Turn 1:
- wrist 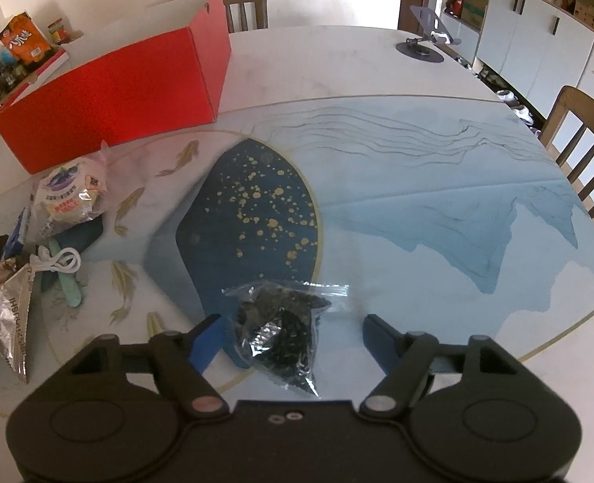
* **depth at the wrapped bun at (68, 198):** 18cm
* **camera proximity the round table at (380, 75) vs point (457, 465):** point (457, 465)
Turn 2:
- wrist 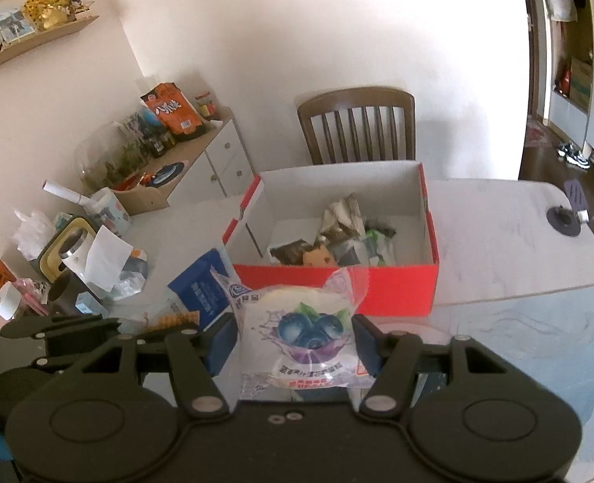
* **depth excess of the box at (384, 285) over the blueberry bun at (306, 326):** 19cm
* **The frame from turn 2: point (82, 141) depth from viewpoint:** 75cm
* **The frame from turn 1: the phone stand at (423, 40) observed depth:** 35cm
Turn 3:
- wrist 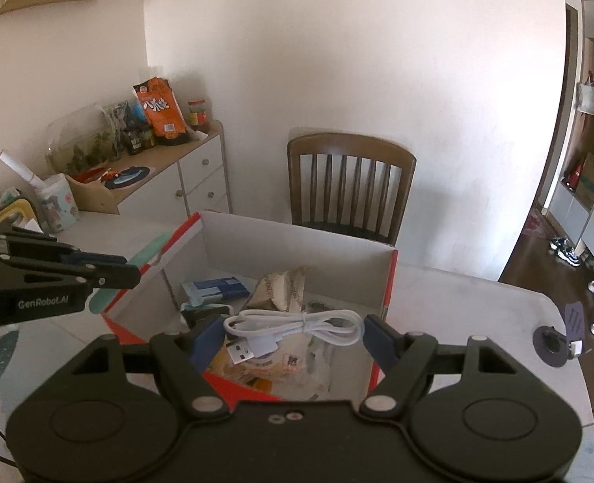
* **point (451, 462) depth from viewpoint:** 3cm
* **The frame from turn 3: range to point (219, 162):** 112cm
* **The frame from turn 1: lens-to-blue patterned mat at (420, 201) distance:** 21cm
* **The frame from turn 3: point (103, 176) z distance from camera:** 72cm
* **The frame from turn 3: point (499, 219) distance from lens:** 99cm
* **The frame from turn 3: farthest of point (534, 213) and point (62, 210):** point (534, 213)
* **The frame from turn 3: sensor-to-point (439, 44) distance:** 71cm
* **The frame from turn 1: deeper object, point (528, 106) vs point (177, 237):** point (528, 106)
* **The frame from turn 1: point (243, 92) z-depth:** 30cm
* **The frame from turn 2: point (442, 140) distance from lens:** 109cm
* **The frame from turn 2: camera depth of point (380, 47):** 88cm
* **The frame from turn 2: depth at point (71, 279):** 46cm
